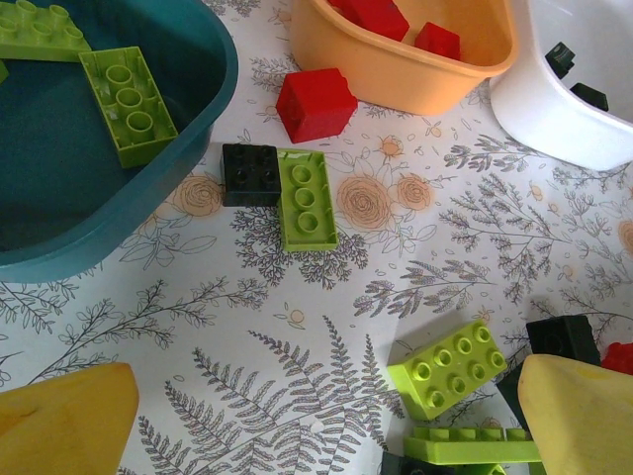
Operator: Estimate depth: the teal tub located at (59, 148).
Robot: about 0.206m
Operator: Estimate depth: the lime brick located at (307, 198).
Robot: about 0.238m
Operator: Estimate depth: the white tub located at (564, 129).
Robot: about 0.296m
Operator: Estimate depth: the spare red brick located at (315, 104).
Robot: about 0.237m
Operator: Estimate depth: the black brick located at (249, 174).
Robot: about 0.219m
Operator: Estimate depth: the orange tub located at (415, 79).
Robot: about 0.256m
